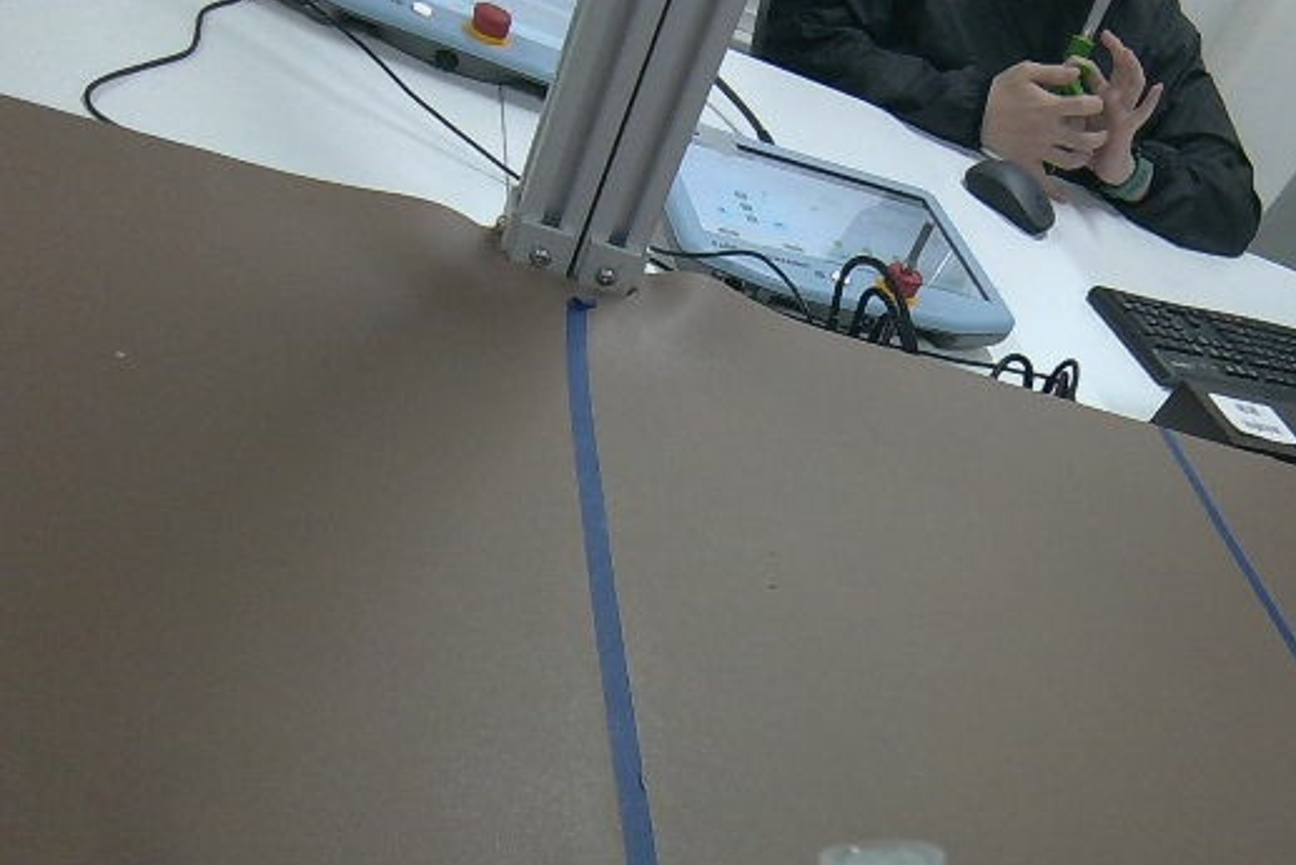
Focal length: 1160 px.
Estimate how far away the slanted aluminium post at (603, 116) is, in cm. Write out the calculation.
True span ≈ 6.2 cm
Edges: (550, 97), (684, 147)
Span in pixels = sqrt((684 - 550)^2 + (147 - 97)^2) = 143 px
Depth = focal length * true span / span in pixels = 1160 * 6.2 / 143 = 50.3 cm
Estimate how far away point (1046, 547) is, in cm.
59.3
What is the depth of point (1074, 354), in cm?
105.1
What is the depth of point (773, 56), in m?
1.30
